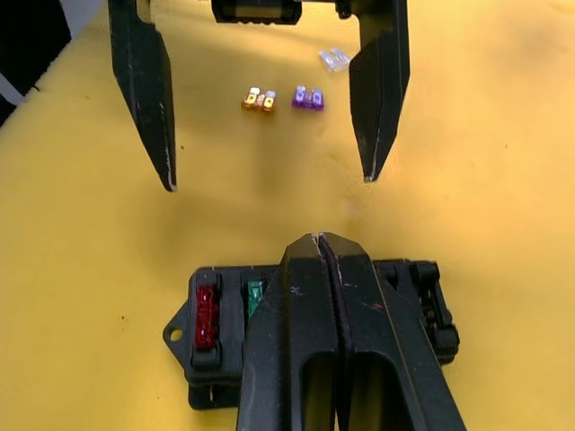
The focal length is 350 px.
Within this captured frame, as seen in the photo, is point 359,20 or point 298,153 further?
point 298,153

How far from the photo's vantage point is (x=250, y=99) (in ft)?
0.665

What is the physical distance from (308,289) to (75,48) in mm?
243

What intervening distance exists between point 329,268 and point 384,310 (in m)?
0.015

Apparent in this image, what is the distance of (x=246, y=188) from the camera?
0.584ft

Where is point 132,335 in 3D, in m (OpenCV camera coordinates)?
(-0.062, 0.049, 0.137)

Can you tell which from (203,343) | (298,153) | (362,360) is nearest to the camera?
(362,360)

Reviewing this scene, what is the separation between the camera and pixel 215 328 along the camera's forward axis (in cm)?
11.6

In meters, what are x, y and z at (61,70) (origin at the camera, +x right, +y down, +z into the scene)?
(-0.139, -0.087, 0.211)

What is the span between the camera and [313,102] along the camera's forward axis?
0.210 metres

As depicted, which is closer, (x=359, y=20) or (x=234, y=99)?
(x=359, y=20)

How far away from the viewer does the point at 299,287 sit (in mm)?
67

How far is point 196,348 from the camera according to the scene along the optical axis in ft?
0.367

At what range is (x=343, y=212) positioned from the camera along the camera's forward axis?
179 mm

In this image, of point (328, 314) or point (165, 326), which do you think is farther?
point (165, 326)

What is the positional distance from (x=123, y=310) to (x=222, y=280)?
4.7cm

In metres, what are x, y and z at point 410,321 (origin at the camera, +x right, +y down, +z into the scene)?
(0.022, 0.020, 0.064)

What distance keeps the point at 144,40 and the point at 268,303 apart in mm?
98

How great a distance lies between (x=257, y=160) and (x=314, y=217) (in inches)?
1.75

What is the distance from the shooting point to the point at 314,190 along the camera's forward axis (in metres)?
0.184

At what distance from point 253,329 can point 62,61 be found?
0.235 meters

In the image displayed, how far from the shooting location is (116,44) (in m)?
0.113

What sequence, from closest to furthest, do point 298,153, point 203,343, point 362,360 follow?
1. point 362,360
2. point 203,343
3. point 298,153
